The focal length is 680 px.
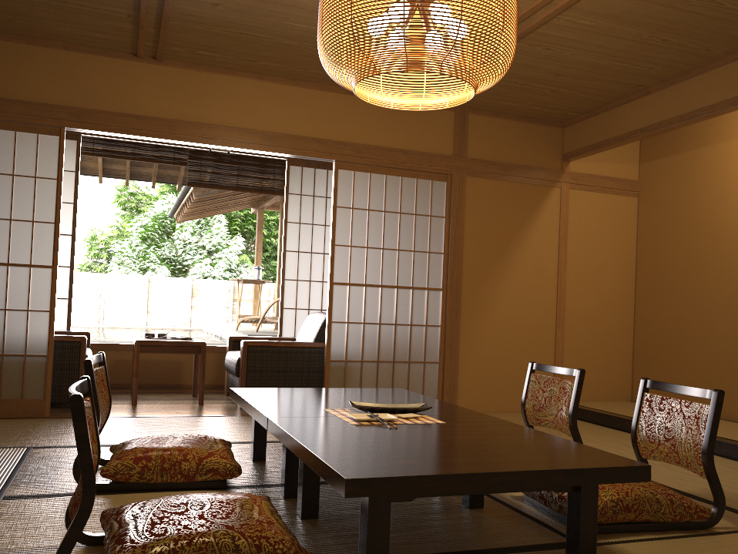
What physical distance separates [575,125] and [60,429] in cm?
455

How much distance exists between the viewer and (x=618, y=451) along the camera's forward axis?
4178 mm

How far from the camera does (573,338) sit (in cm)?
593

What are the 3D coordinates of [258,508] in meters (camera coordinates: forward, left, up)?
(2.15, 0.35, -0.73)

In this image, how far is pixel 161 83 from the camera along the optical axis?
190 inches

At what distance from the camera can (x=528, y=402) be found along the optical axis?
3.89 meters

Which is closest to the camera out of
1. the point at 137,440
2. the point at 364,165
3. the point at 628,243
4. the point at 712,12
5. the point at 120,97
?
the point at 137,440

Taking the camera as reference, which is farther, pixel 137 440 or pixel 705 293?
pixel 705 293

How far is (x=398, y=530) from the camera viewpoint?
247 centimetres

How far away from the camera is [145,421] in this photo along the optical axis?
4490 millimetres

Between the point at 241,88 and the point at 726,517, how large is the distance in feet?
13.2

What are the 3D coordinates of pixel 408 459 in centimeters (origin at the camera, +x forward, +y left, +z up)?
(203, -12, -55)

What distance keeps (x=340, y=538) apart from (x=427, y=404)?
1.04m

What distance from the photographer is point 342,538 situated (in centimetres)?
235

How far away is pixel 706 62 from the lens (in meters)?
4.47

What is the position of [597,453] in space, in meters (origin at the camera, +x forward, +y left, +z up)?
(2.25, -0.76, -0.58)

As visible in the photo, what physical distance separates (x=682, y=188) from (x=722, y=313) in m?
1.13

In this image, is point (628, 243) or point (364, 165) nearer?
point (364, 165)

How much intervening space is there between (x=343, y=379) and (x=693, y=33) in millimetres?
5154

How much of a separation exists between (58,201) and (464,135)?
3.10 meters

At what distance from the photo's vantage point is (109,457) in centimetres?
342

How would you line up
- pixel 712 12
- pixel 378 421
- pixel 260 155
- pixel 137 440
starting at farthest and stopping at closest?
pixel 260 155 → pixel 712 12 → pixel 137 440 → pixel 378 421
